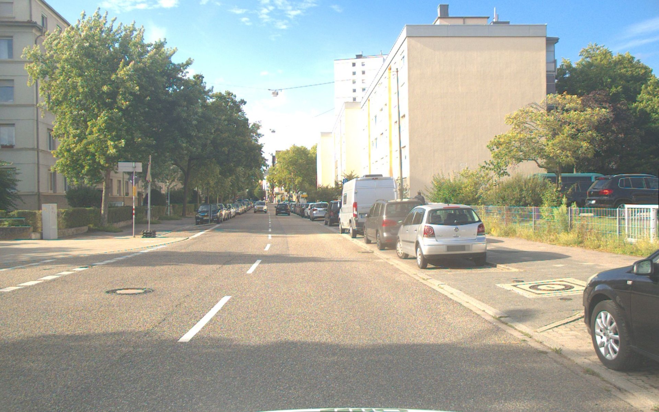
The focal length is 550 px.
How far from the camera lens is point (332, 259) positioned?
15.5 metres

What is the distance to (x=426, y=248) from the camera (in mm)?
12882

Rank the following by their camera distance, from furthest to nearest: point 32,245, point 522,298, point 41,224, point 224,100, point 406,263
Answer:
1. point 224,100
2. point 41,224
3. point 32,245
4. point 406,263
5. point 522,298

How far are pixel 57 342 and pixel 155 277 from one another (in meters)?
5.14

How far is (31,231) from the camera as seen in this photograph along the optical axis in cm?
2265

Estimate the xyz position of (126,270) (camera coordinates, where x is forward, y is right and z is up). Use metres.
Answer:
(12.25, -4.61, -1.43)

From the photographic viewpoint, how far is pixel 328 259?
15546 mm

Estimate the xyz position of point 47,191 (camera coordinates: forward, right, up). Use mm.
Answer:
(41938, -21718, 788)

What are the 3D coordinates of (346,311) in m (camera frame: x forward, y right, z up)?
(8.05, 0.17, -1.51)

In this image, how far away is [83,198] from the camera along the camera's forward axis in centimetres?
3734

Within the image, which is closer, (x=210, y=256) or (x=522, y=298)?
(x=522, y=298)

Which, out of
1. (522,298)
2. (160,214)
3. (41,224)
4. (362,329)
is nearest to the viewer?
(362,329)

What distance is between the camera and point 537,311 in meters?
7.69

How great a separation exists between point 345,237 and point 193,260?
10.9m

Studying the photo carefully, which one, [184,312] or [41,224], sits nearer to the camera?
[184,312]

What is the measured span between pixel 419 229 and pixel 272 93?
28.4 m

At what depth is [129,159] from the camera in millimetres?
28121

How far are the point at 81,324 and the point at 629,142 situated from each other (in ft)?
159

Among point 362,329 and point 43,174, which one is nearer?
point 362,329

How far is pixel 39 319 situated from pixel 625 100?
49962 mm

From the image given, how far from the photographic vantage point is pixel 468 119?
48.8 meters

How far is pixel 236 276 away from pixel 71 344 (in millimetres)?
5568

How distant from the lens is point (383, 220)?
18.4 metres
